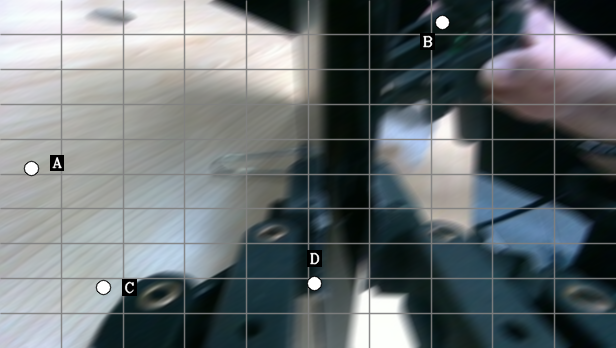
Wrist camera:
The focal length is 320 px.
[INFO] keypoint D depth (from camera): 84 mm
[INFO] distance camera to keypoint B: 220 mm
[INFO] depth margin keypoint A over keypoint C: 42 mm
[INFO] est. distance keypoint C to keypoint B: 266 mm
